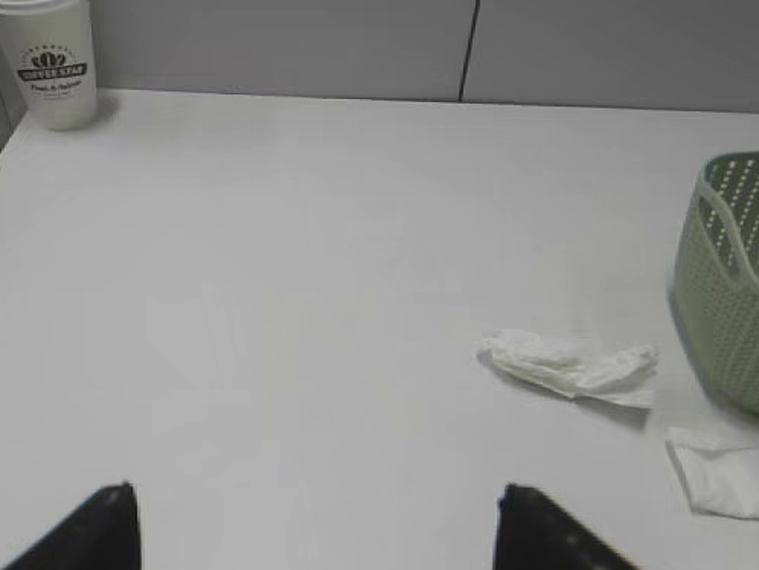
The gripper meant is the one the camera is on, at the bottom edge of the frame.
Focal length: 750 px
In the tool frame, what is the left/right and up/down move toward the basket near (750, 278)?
It's 23.5cm right and 3.5cm down in the gripper's frame.
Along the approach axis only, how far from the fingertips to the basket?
About 29.1cm.
